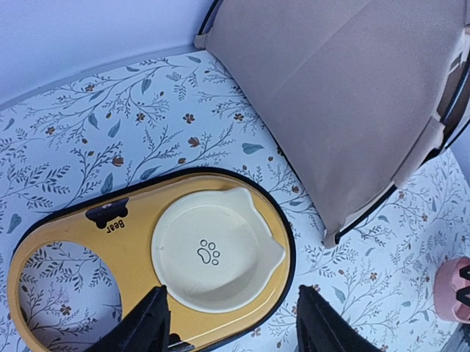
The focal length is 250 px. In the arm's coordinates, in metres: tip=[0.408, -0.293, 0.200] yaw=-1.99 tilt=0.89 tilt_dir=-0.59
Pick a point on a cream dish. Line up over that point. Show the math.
Cream dish: at (217, 253)
Where the gripper would land: (200, 287)
Error right in the image ≈ 0.018 m
Error up in the image ≈ 0.039 m
Image right, in the arm's axes = (cos(yaw), sin(yaw)) = (cos(-1.99), sin(-1.99)) = (-0.407, -0.913)
Image up, in the arm's axes = (-sin(yaw), cos(yaw)) = (0.913, -0.407)
Move = error right * image right + error up * image up = 0.018 * (-0.407, -0.913) + 0.039 * (0.913, -0.407) = (0.028, -0.032) m
New position = tip + move = (0.408, -0.293) + (0.028, -0.032) = (0.436, -0.325) m
Length of the move = sqrt(0.028^2 + (-0.032)^2) = 0.043 m
Lined up before moving (within 0.02 m)? 0.043 >= 0.02, so no
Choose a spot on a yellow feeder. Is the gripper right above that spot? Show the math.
Yellow feeder: at (133, 250)
Where the gripper would land: (200, 287)
Error right in the image ≈ -0.070 m
Error up in the image ≈ 0.034 m
Image right, in the arm's axes = (cos(yaw), sin(yaw)) = (cos(-1.99), sin(-1.99)) = (-0.407, -0.913)
Image up, in the arm's axes = (-sin(yaw), cos(yaw)) = (0.913, -0.407)
Move = error right * image right + error up * image up = -0.070 * (-0.407, -0.913) + 0.034 * (0.913, -0.407) = (0.060, 0.050) m
New position = tip + move = (0.408, -0.293) + (0.060, 0.050) = (0.468, -0.243) m
Length of the move = sqrt(0.060^2 + 0.050^2) = 0.078 m
Lined up (within 0.02 m)? 0.078 >= 0.02, so no
